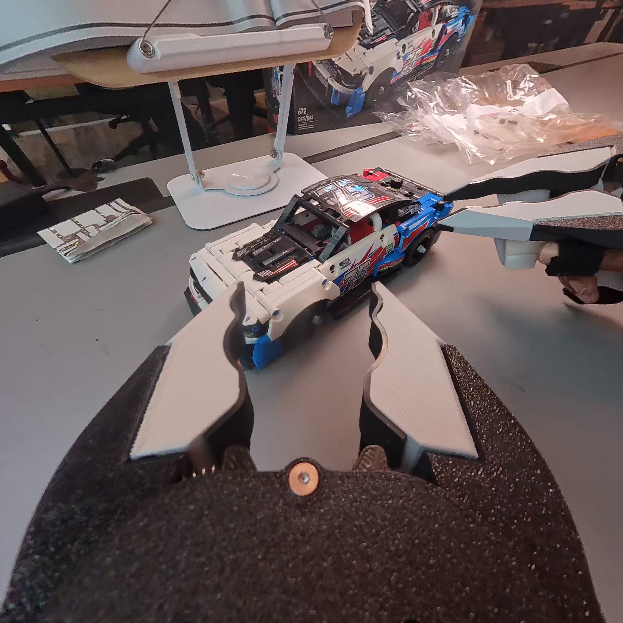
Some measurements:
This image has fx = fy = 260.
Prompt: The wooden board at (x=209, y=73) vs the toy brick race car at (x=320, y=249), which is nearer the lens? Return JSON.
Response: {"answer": "toy brick race car"}

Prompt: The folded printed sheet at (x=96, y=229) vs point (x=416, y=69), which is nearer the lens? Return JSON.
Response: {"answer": "folded printed sheet at (x=96, y=229)"}

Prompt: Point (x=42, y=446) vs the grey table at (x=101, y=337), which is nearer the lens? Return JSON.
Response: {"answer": "point (x=42, y=446)"}

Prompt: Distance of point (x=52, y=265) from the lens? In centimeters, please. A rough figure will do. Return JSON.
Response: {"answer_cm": 29}

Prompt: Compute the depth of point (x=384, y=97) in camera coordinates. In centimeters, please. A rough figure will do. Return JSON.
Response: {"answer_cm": 55}

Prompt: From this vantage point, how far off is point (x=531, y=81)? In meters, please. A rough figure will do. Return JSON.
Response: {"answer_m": 0.49}

